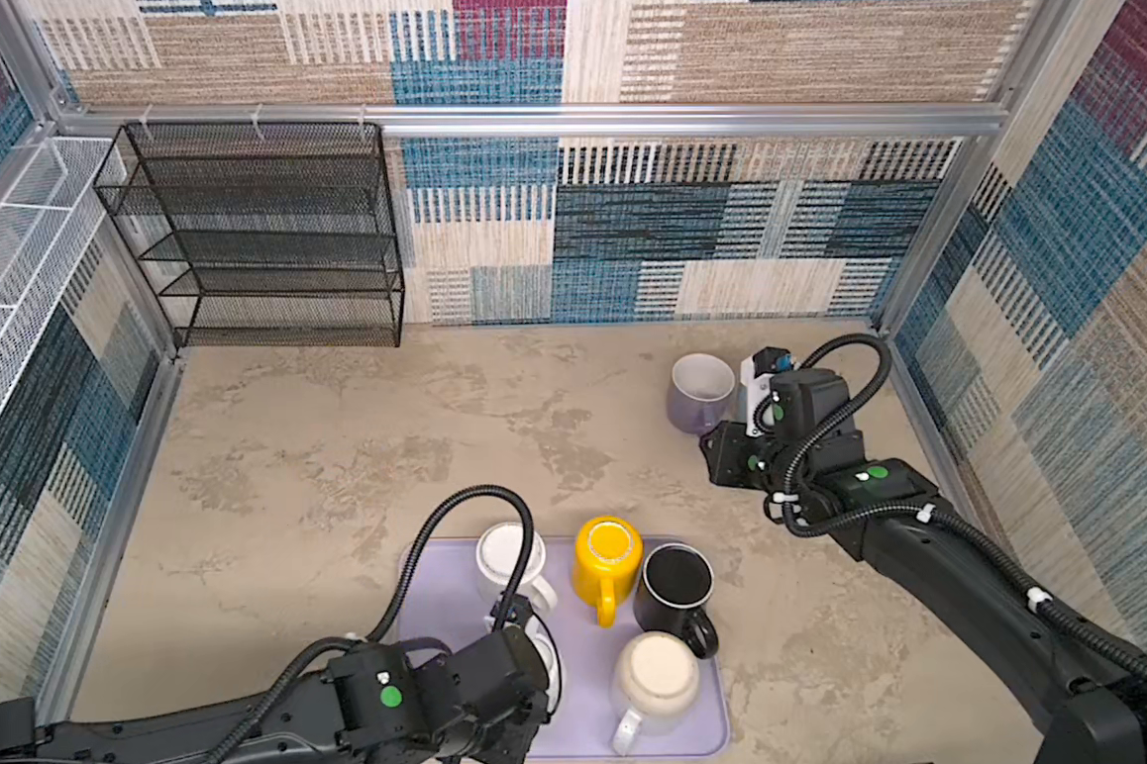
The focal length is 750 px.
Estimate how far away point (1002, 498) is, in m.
1.011
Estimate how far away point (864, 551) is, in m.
0.599
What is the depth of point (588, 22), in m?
0.889
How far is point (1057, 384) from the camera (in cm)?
90.0
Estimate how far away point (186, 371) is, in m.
1.212
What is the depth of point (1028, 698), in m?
0.471
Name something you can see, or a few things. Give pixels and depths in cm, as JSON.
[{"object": "lavender ceramic mug", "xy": [701, 386], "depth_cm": 110.6}, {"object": "black ceramic mug", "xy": [677, 579], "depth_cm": 84.8}, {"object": "cream upside-down mug", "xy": [658, 673], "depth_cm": 78.8}, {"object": "black mesh wire shelf", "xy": [247, 234], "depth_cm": 112.6}]
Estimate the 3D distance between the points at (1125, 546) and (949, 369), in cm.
37.5
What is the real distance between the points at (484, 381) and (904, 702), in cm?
68.6
